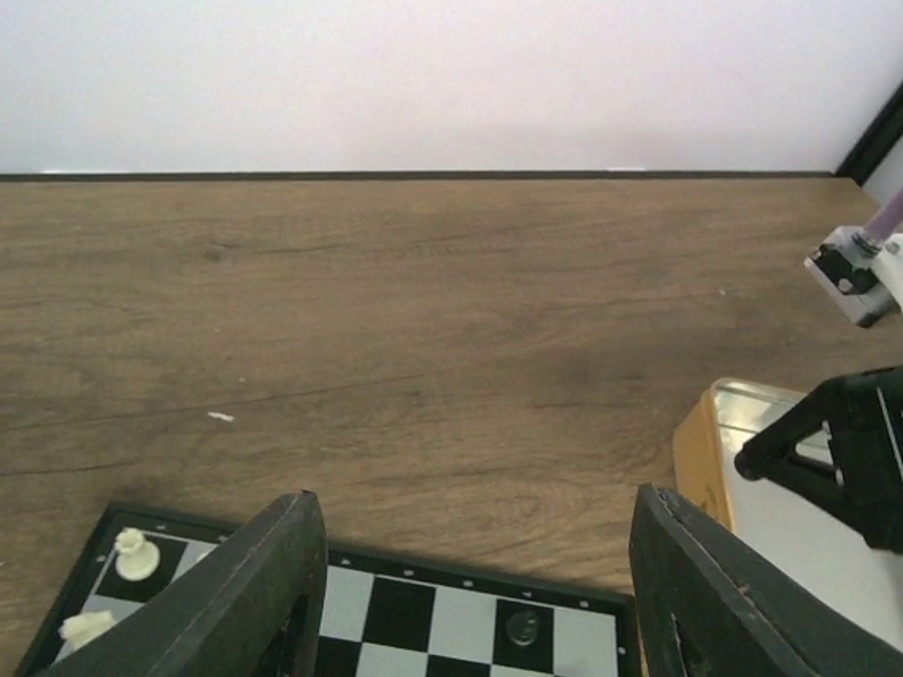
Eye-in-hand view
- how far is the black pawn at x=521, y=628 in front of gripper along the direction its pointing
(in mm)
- Roughly 143 mm.
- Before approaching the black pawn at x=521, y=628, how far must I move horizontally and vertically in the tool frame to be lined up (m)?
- Right by 0.022 m; down by 0.210 m.
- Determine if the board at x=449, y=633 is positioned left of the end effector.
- Yes.
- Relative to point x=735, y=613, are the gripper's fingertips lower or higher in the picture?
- Higher.
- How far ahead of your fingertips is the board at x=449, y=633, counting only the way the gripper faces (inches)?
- Roughly 5.4 in.
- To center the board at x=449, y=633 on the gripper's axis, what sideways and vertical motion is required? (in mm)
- Left by 14 mm; down by 207 mm.
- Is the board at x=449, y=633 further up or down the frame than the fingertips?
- Down.
